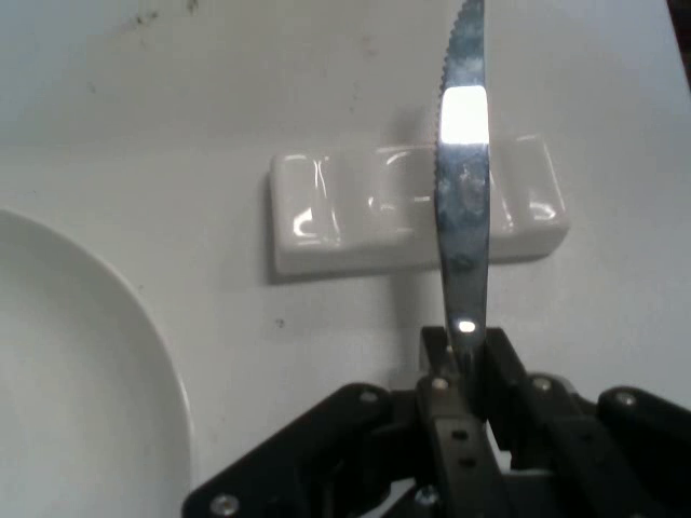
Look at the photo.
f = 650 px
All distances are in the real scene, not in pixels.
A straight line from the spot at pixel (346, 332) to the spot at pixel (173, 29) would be 6 inches long.
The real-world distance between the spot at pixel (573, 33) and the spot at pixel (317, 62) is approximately 4 inches.
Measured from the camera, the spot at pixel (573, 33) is 11 inches away.
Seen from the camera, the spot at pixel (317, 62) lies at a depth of 11 inches.
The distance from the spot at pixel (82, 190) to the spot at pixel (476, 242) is 6 inches.
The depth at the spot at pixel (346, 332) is 9 inches.
